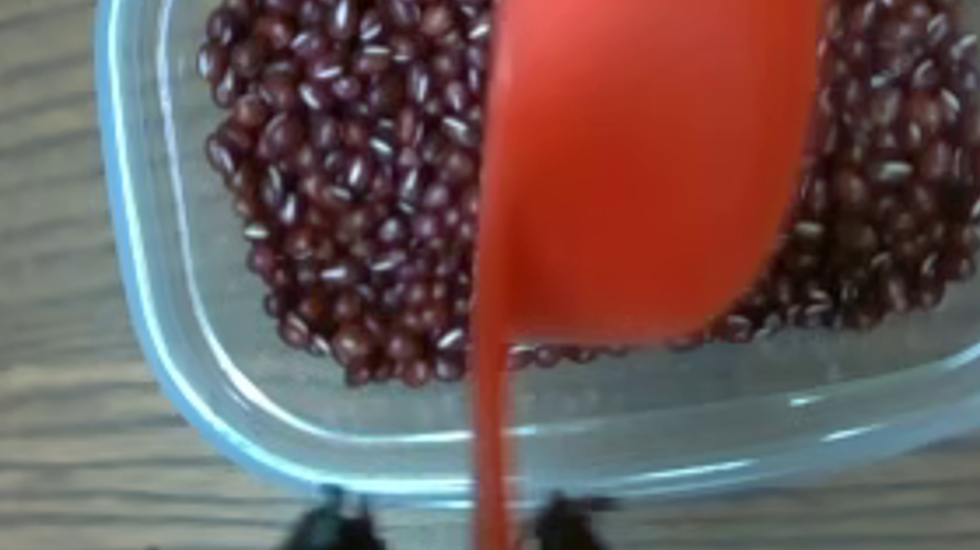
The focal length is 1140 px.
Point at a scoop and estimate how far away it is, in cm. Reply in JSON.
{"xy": [656, 8], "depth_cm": 9.3}
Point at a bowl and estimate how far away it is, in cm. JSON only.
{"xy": [726, 418], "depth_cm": 17.7}
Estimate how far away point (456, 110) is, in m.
0.201
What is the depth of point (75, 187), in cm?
26.6
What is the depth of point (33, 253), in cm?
26.7
